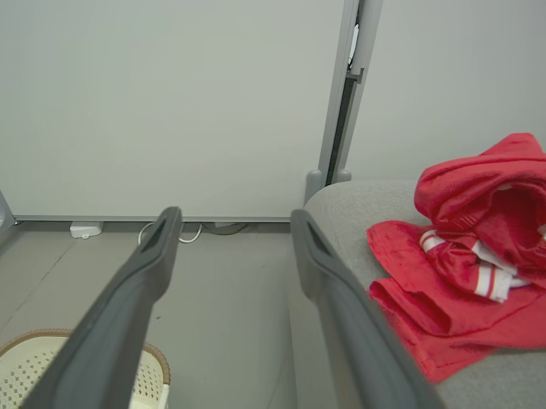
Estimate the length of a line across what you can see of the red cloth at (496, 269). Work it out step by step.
Physical size ≈ 17.1 cm
Edges: (465, 157), (518, 347)
Apparent size = sqrt((518 - 465)^2 + (347 - 157)^2) = 197 px
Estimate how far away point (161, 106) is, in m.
0.67
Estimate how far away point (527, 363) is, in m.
0.20
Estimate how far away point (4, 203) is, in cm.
83.0
